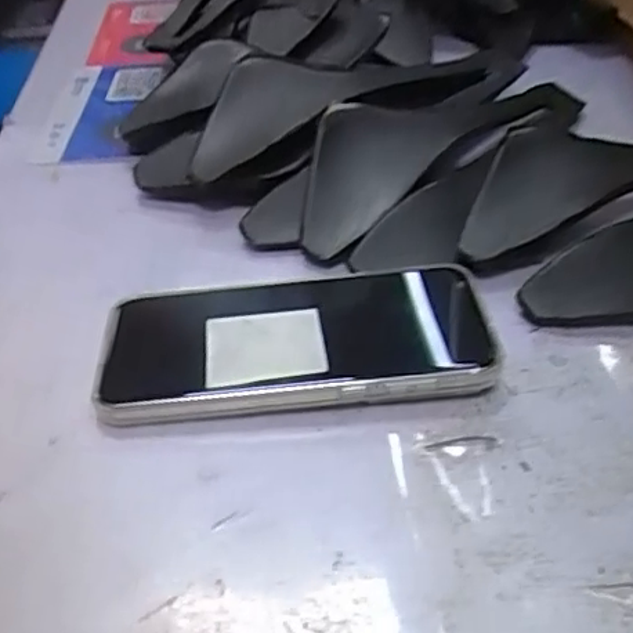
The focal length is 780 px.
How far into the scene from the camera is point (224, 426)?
30.3 centimetres

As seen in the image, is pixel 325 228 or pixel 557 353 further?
pixel 325 228

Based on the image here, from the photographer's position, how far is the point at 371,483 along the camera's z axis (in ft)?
0.916

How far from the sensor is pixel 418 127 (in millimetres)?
430

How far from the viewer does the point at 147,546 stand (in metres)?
0.265

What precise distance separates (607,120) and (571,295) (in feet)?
0.673

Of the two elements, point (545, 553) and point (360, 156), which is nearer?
point (545, 553)

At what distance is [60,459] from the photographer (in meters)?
0.296

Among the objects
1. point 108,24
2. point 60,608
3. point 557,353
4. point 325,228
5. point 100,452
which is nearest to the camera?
point 60,608

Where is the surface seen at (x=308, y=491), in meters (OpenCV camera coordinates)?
(-0.003, 0.063, 0.278)

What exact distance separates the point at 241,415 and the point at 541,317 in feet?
0.454

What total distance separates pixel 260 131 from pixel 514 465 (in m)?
0.222

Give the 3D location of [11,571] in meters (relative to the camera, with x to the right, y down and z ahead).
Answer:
(-0.103, 0.086, 0.258)

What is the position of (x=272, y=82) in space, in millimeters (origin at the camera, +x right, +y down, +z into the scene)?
(-25, -133, 447)

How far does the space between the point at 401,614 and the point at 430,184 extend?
0.224 metres

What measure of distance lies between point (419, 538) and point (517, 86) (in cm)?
33.1

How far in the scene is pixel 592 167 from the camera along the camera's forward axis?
1.315 feet

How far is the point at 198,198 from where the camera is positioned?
42.9cm

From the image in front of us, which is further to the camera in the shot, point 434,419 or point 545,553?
point 434,419

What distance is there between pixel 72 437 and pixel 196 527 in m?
0.069

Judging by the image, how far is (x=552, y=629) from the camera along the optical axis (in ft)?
0.767

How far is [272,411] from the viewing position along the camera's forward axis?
1.002 feet

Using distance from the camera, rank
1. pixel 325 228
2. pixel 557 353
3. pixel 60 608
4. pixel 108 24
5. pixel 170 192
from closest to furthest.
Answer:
1. pixel 60 608
2. pixel 557 353
3. pixel 325 228
4. pixel 170 192
5. pixel 108 24
